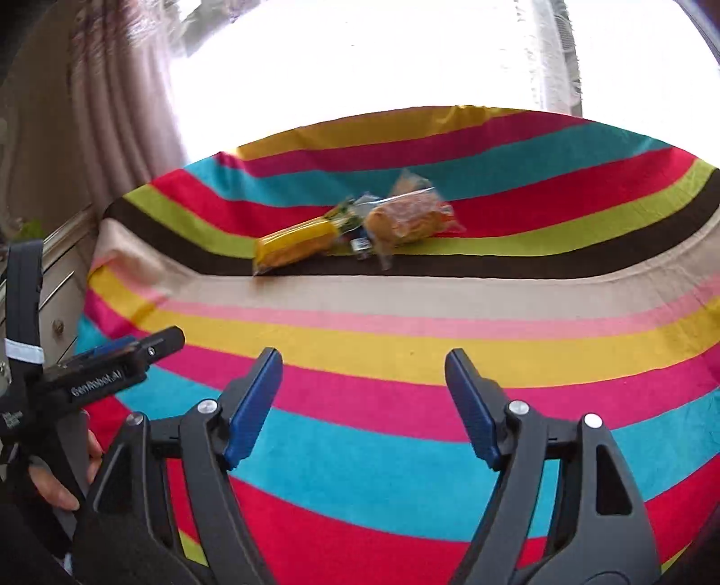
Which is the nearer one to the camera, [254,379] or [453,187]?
[254,379]

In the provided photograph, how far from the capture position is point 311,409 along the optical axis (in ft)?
0.597

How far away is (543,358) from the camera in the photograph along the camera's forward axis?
17.4 centimetres

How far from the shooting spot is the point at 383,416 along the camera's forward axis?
170 millimetres

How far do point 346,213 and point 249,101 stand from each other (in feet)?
1.095

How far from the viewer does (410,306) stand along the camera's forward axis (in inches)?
9.98

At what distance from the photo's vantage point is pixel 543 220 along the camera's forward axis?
288mm

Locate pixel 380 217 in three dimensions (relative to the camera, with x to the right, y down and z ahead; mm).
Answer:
(19, -72, 309)

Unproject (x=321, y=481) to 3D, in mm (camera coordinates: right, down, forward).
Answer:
(-26, 124, 136)

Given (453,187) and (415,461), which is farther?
(453,187)

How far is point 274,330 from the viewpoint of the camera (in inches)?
10.24

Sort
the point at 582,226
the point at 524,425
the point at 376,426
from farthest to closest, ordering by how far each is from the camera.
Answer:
the point at 582,226
the point at 376,426
the point at 524,425

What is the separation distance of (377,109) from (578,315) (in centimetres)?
39.1

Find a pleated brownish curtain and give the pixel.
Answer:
(122,90)

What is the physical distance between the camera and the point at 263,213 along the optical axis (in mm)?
442

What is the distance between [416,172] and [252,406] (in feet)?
1.231

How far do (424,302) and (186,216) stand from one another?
399 millimetres

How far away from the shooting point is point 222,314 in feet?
0.973
